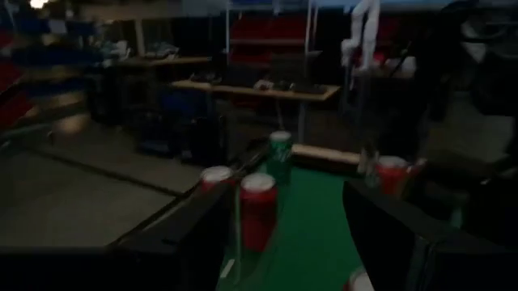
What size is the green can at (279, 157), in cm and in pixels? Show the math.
Physical size ≈ 13.7 cm
Edges: (278, 183), (281, 131)
Apparent size = √((281 - 278)² + (183 - 131)²) = 52 px
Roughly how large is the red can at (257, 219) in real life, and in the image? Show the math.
Physical size ≈ 13.3 cm
Edges: (256, 251), (259, 173)
Apparent size = √((259 - 256)² + (251 - 173)²) = 78 px
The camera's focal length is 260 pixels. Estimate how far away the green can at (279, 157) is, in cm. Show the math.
Distance = focal length · physical size / apparent size = 260 · 13.7 / 52 = 68.5 cm
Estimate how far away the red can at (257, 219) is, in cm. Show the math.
Distance = focal length · physical size / apparent size = 260 · 13.3 / 78 = 44.3 cm
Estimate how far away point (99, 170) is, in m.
2.600
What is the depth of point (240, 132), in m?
3.509
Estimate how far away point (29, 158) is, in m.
2.862
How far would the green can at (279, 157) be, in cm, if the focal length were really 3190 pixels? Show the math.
Distance = focal length · physical size / apparent size = 3190 · 13.7 / 52 = 840.4 cm
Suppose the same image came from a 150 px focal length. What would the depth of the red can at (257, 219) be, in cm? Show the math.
Distance = focal length · physical size / apparent size = 150 · 13.3 / 78 = 25.6 cm
